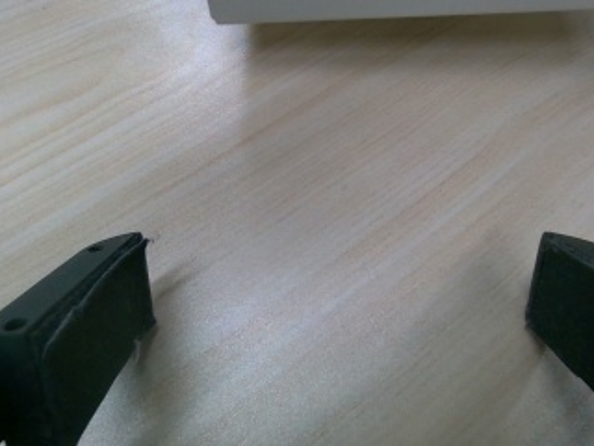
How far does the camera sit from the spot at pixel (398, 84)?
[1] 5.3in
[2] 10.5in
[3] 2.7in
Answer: [1]
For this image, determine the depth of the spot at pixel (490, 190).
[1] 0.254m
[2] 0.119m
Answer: [2]
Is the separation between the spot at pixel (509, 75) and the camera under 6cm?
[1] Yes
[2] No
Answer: [2]
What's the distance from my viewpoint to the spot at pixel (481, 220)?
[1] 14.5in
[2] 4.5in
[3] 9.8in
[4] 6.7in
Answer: [2]
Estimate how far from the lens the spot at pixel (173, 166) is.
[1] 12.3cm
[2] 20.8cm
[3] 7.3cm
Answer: [1]
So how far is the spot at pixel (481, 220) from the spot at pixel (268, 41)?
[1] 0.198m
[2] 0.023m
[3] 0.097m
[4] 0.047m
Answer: [3]
